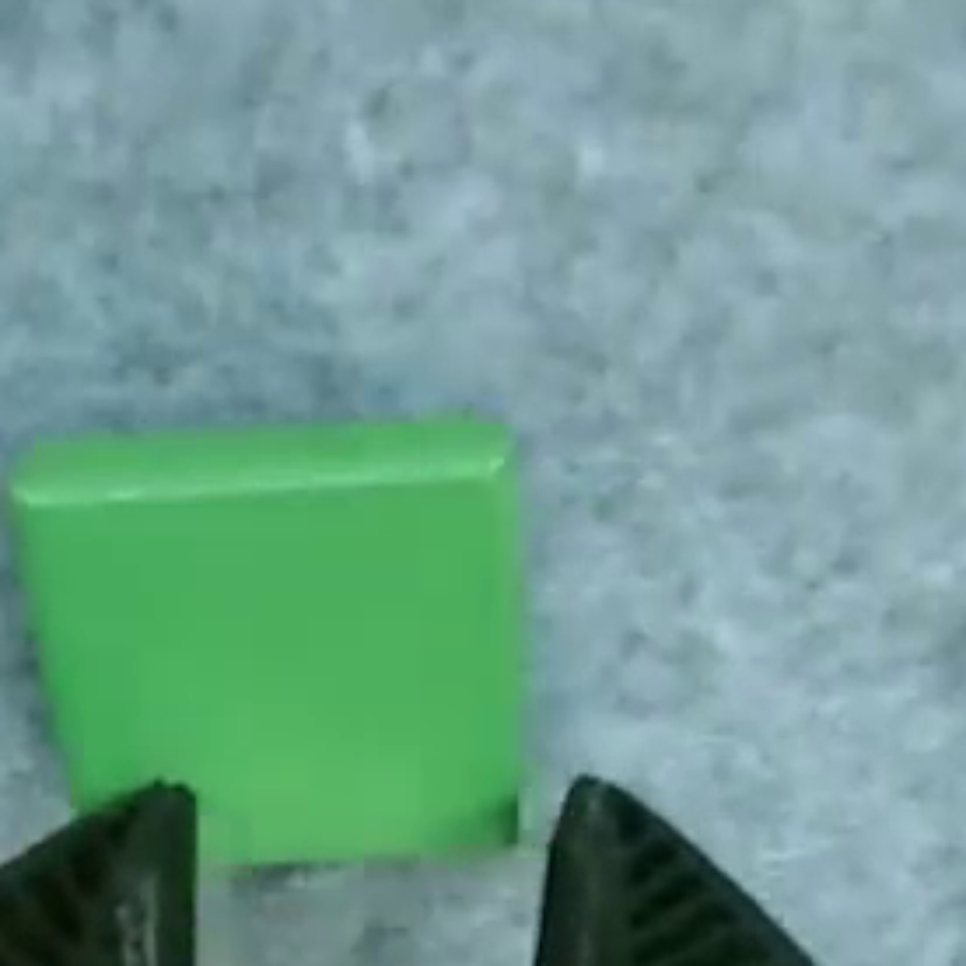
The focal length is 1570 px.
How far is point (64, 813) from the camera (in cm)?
13.2
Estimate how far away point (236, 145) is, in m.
0.106
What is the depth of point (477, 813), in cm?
12.1
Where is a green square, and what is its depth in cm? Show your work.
Pixel: (267, 631)
Edge pixels: (39, 657), (522, 633)
Span in the image = sqrt((522 - 39)^2 + (657 - 633)^2) = 484 px
Actual span: about 3.5 cm
Distance from the camera = focal length * actual span / span in the image = 1570 * 3.5 / 484 = 11.4 cm
